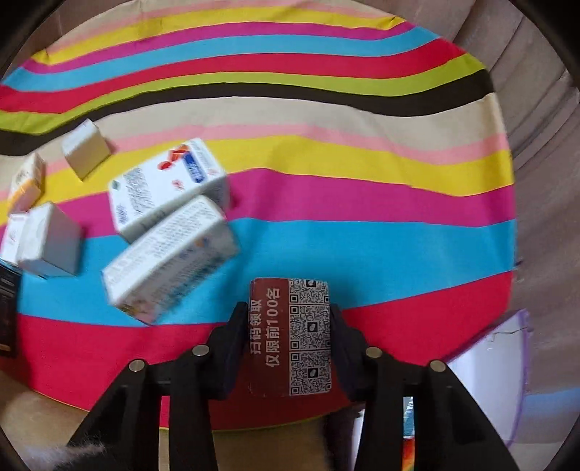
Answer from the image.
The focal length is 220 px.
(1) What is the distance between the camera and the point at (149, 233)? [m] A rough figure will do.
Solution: That's 0.10 meters.
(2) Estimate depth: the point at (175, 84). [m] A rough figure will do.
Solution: That's 0.21 meters.
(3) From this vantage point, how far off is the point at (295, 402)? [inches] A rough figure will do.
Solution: About 4 inches.
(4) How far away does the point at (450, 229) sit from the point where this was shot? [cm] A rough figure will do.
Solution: I'd estimate 19 centimeters.
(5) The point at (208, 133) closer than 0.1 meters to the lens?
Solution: No
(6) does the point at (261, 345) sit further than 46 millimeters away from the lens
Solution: Yes
